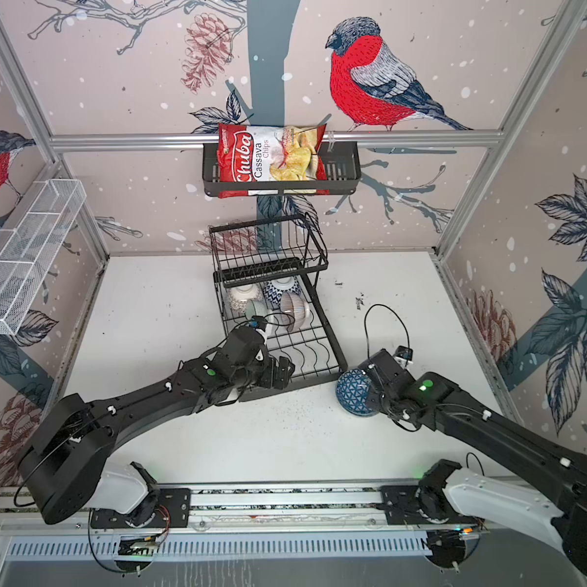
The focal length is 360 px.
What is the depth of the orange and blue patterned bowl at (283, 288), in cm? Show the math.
Endpoints: (267, 296), (299, 280)
True size ~ 10.9 cm
Apparent size = sqrt((299 - 267)**2 + (296 - 280)**2) = 36 px
Depth = focal length * true size / apparent size = 360 * 10.9 / 36 = 109.0 cm
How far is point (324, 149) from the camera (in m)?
0.93
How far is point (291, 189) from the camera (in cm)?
91.3
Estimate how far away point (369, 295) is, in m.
1.12
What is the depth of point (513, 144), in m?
0.94
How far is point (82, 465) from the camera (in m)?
0.41
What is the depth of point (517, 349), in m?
0.92
